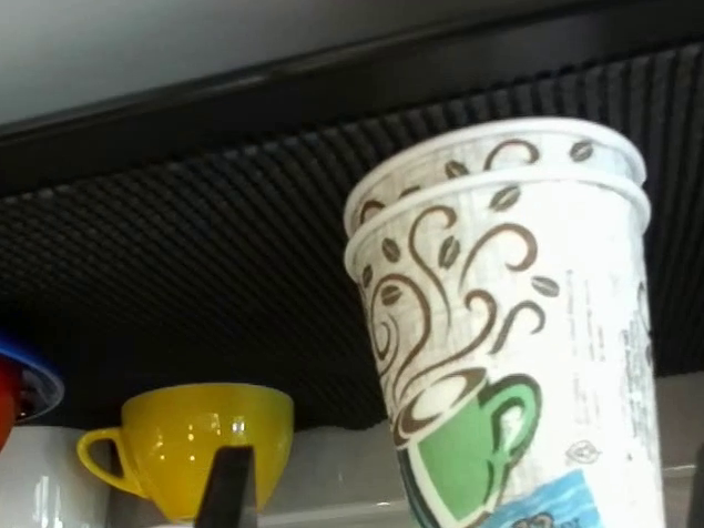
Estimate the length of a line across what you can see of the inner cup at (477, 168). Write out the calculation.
True span ≈ 7.4 cm
Opposite edges: (352, 191), (630, 141)
Span in the image = √((630 - 352)² + (191 - 141)²) = 282 px
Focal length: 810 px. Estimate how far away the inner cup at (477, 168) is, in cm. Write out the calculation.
Distance = focal length × true span / span in the image = 810 × 7.4 / 282 = 21.3 cm
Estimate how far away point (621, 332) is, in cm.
20.2
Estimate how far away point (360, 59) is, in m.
0.177
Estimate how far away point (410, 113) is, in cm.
19.6
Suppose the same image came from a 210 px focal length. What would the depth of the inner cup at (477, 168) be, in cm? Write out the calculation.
Distance = focal length × true span / span in the image = 210 × 7.4 / 282 = 5.5 cm
